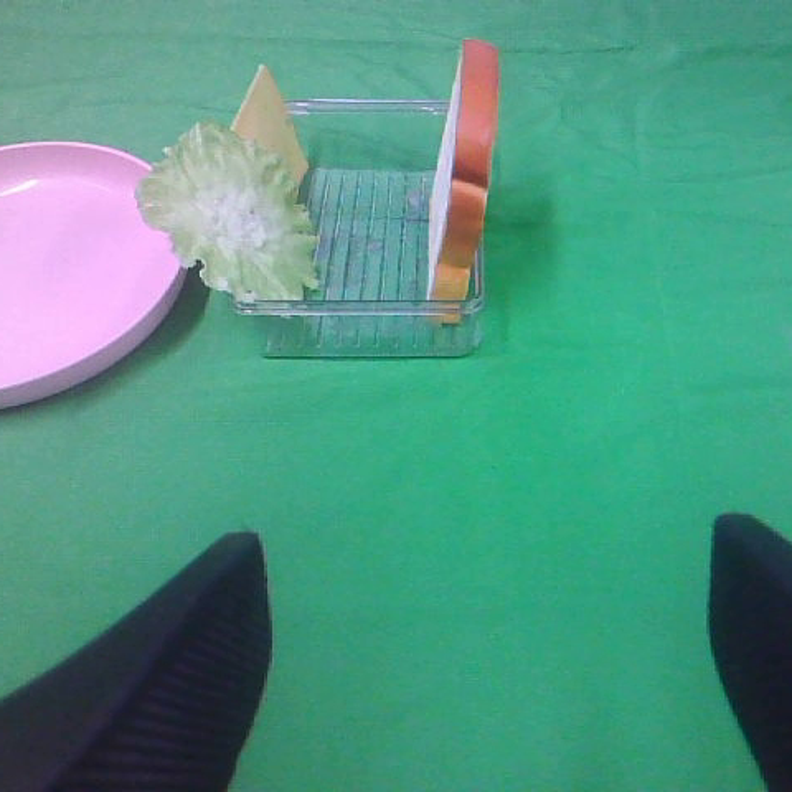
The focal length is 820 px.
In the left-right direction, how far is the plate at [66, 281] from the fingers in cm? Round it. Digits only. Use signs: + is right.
-23
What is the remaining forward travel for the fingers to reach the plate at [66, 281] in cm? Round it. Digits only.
37
